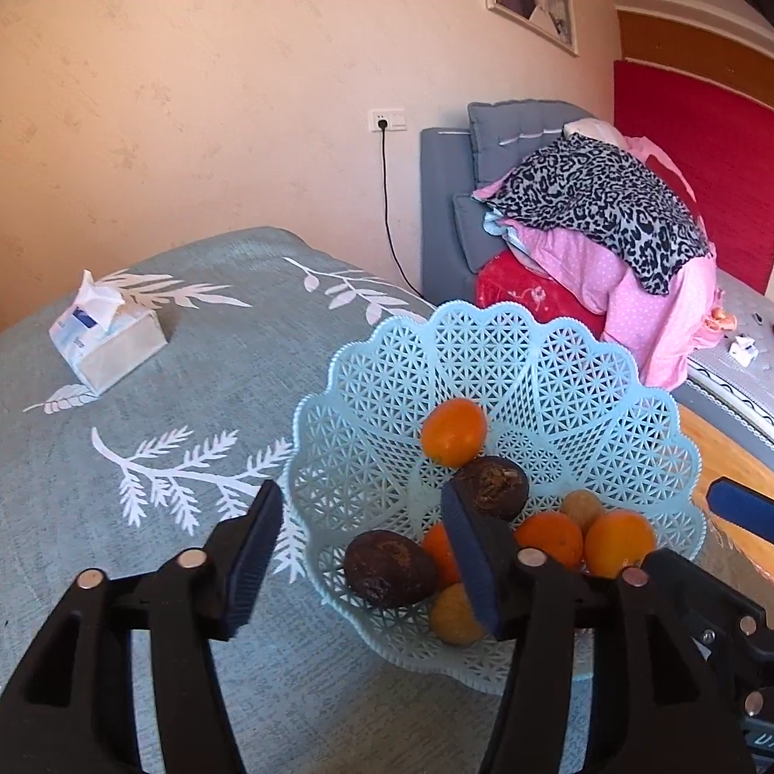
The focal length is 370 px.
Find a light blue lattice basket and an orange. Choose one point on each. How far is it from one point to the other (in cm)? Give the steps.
Light blue lattice basket: pixel (545, 370), depth ≈ 22.1 cm
Orange: pixel (452, 430), depth ≈ 18.0 cm
Offset in the image plane ≈ 8.3 cm
Depth offset = 22.1 - 18.0 = 4.1 cm
Total distance = sqrt(offset in the image plane^2 + depth offset^2) = sqrt(8.3^2 + 4.1^2) = 9.3 cm
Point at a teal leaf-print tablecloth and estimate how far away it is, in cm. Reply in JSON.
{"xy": [68, 477], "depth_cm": 20.5}
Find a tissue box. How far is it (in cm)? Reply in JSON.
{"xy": [107, 346], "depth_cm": 26.2}
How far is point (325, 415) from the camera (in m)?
0.188
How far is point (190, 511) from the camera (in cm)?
19.5
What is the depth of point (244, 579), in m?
0.076
